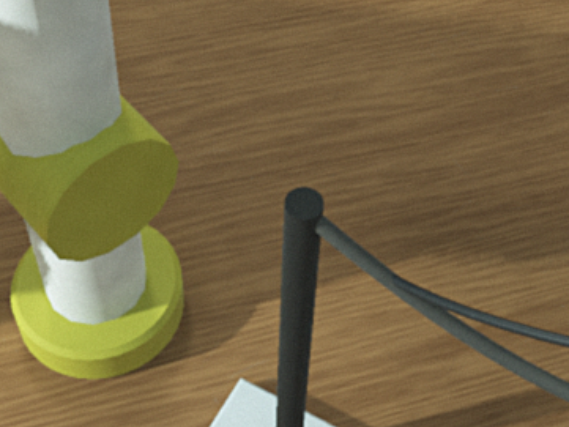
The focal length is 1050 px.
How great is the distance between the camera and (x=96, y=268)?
642 millimetres

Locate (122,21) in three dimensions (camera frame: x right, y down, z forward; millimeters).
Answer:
(-140, -166, 900)

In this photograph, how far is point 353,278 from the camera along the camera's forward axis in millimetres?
758

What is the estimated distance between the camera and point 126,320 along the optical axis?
69.6 centimetres

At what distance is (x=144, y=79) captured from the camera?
862 mm

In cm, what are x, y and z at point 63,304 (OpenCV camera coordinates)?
(-14.0, 5.8, 68.1)

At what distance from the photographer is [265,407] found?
0.685 meters

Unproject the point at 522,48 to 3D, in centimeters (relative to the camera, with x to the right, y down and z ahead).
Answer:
(20.7, -14.4, 89.3)

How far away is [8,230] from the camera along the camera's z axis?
2.544 ft

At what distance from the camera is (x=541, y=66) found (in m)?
0.881

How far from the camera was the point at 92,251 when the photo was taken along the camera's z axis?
595 millimetres

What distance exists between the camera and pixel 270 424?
67.8cm
